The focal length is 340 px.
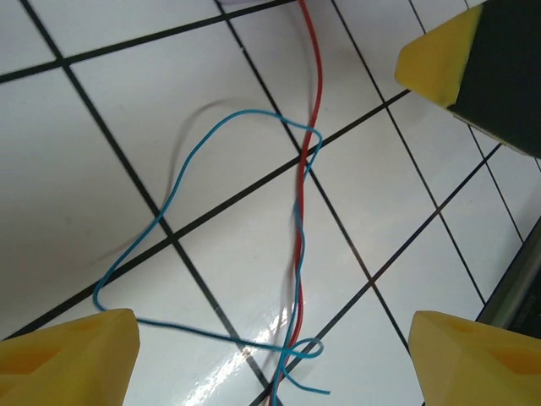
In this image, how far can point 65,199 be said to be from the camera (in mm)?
152

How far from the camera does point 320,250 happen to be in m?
0.22

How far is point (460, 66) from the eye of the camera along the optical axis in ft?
0.38

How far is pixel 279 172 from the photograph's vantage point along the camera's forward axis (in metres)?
0.21

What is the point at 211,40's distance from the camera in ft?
0.66

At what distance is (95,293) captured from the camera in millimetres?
150

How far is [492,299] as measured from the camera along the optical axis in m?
0.30

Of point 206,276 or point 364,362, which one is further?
point 364,362

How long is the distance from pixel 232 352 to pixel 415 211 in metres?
0.18

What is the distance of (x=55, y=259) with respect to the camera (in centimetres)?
14.7

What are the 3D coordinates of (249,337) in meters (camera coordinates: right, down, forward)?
(-0.011, 0.073, 0.185)

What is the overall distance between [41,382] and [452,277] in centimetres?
29.5

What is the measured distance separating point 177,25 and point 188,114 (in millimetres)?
53

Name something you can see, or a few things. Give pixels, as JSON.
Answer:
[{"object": "crossed red cable", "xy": [297, 255]}]

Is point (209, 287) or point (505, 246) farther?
point (505, 246)

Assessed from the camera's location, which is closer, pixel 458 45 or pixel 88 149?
pixel 458 45

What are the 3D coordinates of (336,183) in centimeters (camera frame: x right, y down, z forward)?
(4.7, -1.5, 23.2)

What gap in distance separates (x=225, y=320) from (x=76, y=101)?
133mm
